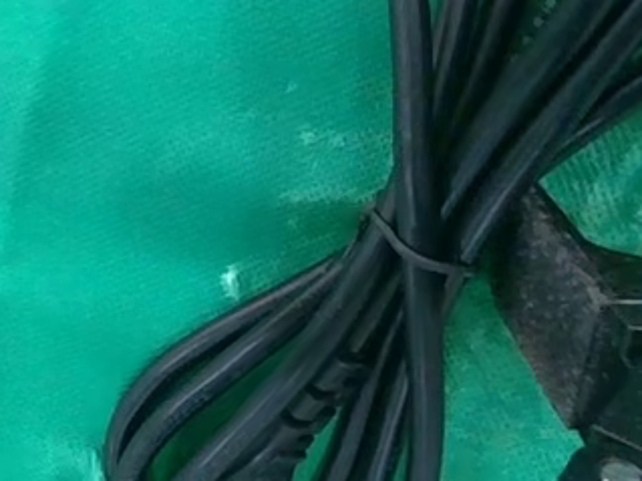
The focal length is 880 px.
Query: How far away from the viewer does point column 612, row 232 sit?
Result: 15.4 cm
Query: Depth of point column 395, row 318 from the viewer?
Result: 15.8 cm
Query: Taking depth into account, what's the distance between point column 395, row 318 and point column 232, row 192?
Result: 3.8 cm
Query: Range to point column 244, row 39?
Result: 15.7 cm
